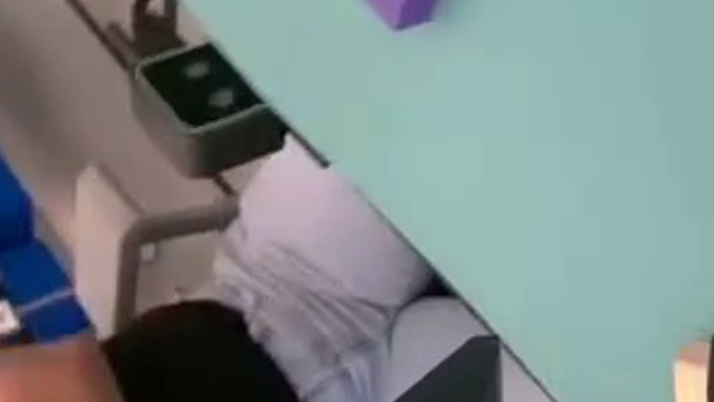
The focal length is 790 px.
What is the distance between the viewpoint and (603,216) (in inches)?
8.71

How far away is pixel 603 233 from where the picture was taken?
0.733 feet

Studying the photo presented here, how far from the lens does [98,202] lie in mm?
775

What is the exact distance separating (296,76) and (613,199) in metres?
0.16

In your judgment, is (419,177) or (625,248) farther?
(419,177)

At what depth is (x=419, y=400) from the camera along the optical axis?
82 millimetres

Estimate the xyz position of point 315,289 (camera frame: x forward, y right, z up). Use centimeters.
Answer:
(61.0, -2.8, -6.7)

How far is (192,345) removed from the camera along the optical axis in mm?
604

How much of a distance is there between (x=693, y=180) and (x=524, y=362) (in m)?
0.11

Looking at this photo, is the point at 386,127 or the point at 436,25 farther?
the point at 386,127

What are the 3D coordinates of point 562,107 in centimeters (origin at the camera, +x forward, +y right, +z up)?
(22.0, 5.9, 2.7)

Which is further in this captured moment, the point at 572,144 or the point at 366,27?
the point at 366,27

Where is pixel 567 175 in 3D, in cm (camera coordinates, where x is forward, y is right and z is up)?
(22.7, 6.3, 0.8)

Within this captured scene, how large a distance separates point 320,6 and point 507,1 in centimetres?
9.4

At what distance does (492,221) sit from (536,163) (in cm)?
3.4

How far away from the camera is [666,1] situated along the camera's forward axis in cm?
18.0

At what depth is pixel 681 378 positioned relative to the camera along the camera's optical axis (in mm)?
199

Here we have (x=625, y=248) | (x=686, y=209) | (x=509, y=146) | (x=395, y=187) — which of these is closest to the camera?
(x=686, y=209)

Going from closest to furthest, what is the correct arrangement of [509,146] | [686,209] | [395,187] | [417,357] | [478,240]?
[686,209], [509,146], [478,240], [395,187], [417,357]

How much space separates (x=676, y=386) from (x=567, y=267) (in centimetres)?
5.3

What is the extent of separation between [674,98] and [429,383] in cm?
13.2

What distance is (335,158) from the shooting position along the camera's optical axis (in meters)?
0.33

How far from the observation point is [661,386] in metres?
0.23
